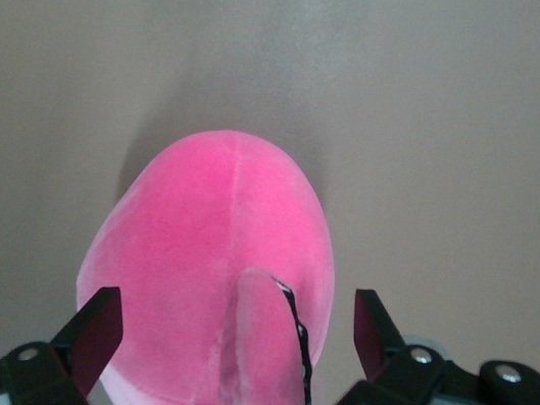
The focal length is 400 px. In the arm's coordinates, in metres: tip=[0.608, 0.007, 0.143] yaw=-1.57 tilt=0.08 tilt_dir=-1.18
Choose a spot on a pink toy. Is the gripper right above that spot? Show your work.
Pink toy: pixel (210, 262)
Where the gripper would land: (239, 314)
Gap right in the picture ~ -0.013 m
Gap up in the picture ~ 0.018 m
Picture right, in the arm's axes = (cos(yaw), sin(yaw)) = (cos(-1.57), sin(-1.57)) = (0.001, -1.000)
Picture up, in the arm's axes = (-sin(yaw), cos(yaw)) = (1.000, 0.001)
Move = gap right * picture right + gap up * picture up = -0.013 * (0.001, -1.000) + 0.018 * (1.000, 0.001) = (0.018, 0.013) m
Target = tip + move = (0.608, 0.007) + (0.018, 0.013) = (0.626, 0.020) m
Length of the move = sqrt(0.018**2 + 0.013**2) = 0.022 m
Lined up (within 0.02 m)? 0.022 >= 0.02, so no
